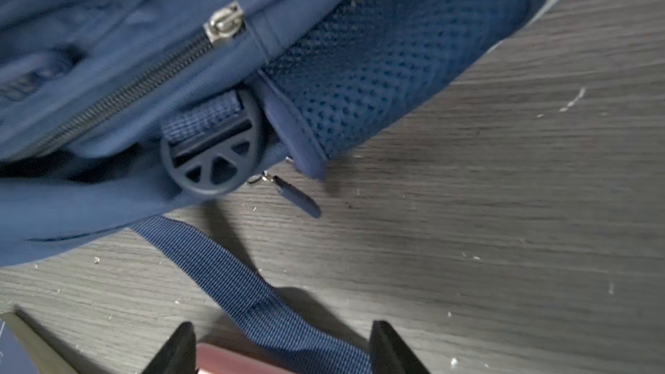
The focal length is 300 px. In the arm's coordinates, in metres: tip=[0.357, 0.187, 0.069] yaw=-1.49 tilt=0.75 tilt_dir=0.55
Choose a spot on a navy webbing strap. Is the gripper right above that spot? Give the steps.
Navy webbing strap: pixel (320, 357)
Where the gripper would land: (338, 297)
Offset right in the picture ~ -0.009 m
Offset up in the picture ~ -0.025 m
Picture right, in the arm's axes = (cos(yaw), sin(yaw)) = (cos(-1.49), sin(-1.49)) = (0.081, -0.997)
Picture up, in the arm's axes = (-sin(yaw), cos(yaw)) = (0.997, 0.081)
Move = offset right * picture right + offset up * picture up = -0.009 * (0.081, -0.997) + (-0.025) * (0.997, 0.081) = (-0.026, 0.007) m
New position = tip + move = (0.357, 0.187) + (-0.026, 0.007) = (0.331, 0.194) m
Distance to move = sqrt((-0.026)**2 + 0.007**2) = 0.027 m
Lined up (within 0.02 m)? 0.027 >= 0.02, so no
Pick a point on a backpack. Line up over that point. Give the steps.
Backpack: pixel (103, 66)
Where the gripper would land: (338, 297)
Offset right in the picture ~ -0.047 m
Offset up in the picture ~ 0.075 m
Picture right, in the arm's axes = (cos(yaw), sin(yaw)) = (cos(-1.49), sin(-1.49)) = (0.081, -0.997)
Picture up, in the arm's axes = (-sin(yaw), cos(yaw)) = (0.997, 0.081)
Move = offset right * picture right + offset up * picture up = -0.047 * (0.081, -0.997) + 0.075 * (0.997, 0.081) = (0.071, 0.053) m
New position = tip + move = (0.357, 0.187) + (0.071, 0.053) = (0.428, 0.240) m
Distance to move = sqrt(0.071**2 + 0.053**2) = 0.089 m
Lined up before the move (within 0.02 m)? 0.089 >= 0.02, so no
